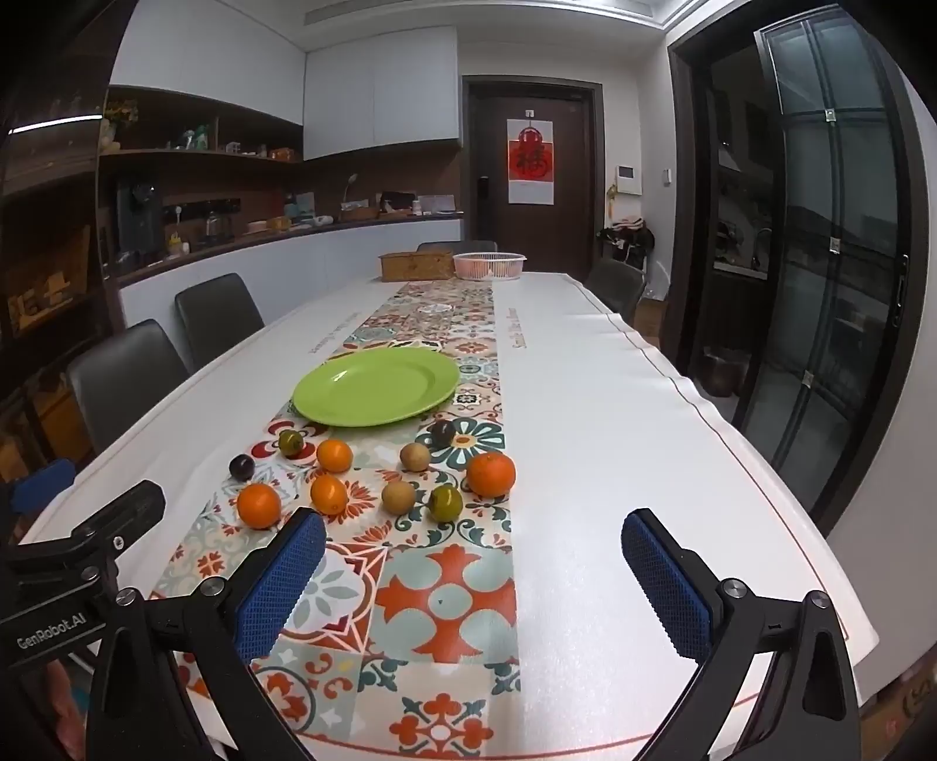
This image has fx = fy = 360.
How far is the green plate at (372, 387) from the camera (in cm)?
47.4
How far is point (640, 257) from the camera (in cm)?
206.2
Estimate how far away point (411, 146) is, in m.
1.85
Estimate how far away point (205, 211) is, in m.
1.33
